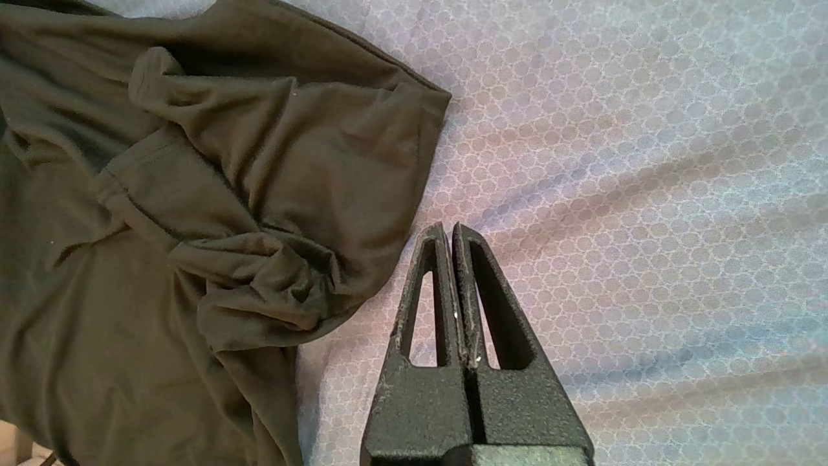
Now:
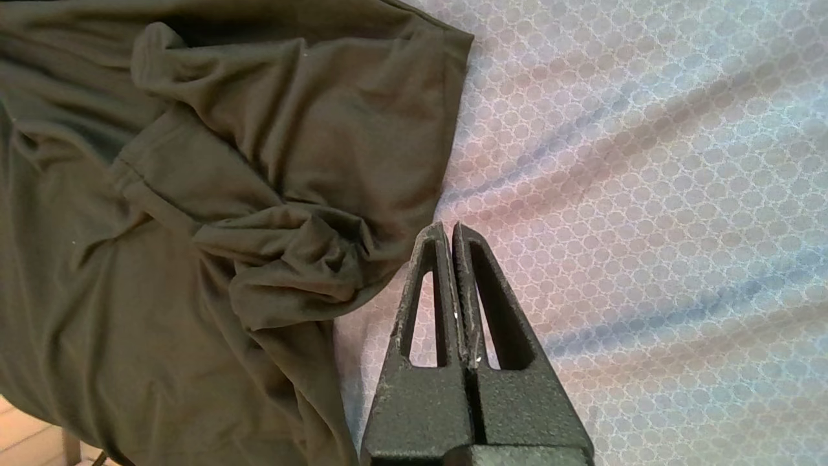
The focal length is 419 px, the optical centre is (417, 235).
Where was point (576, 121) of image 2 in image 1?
[538, 183]
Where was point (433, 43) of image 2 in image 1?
[412, 99]
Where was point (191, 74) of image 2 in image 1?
[184, 100]
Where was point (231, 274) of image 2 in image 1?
[202, 292]
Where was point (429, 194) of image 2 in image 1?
[397, 236]
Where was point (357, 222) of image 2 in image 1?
[328, 255]
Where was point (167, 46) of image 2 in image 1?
[165, 71]
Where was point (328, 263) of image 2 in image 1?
[294, 293]
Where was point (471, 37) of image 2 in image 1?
[449, 96]
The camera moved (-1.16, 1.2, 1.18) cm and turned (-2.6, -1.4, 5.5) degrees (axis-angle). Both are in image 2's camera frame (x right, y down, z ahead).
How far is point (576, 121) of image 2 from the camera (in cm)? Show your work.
In image 1: (538, 183)
Lens distortion: small
Without the rotation = (538, 183) rotated by (2.6, 1.4, -5.5) degrees = (544, 151)
Disparity in x = 544 - 576 = -32 px
Pixels from centre = 544 - 417 = 127 px
Depth = (focal length * move right - pixels from centre * move ahead) / disparity = (419 * (-1.16) - 127 * 1.18) / (-32) = (-486.04 - 149.86) / (-32) = -635.9 / (-32) = 19.9 cm
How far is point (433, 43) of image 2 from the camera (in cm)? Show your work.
In image 1: (412, 99)
Lens distortion: small
Without the rotation = (412, 99) rotated by (2.6, 1.4, -5.5) degrees = (408, 78)
Disparity in y = 78 - 43 = 35 px
Pixels from centre = 78 - 235 = -157 px
Depth = (focal length * move down - pixels from centre * move ahead) / disparity = (419 * 1.2 - (-157) * 1.18) / 35 = (502.8 - (-185.26)) / 35 = 688.06 / 35 = 19.7 cm
